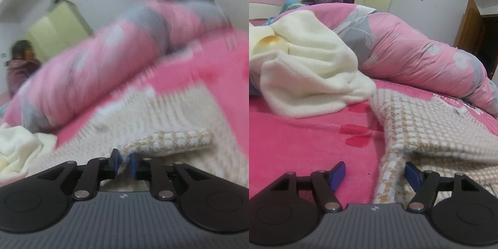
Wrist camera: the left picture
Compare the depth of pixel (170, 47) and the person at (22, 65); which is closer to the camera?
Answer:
pixel (170, 47)
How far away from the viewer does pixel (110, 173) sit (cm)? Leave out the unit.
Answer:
9.2
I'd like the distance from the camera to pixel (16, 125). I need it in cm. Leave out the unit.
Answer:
51.3
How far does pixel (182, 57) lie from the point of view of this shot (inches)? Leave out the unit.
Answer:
17.0
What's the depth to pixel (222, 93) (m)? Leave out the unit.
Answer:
0.210
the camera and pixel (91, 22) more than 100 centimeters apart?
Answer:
Yes
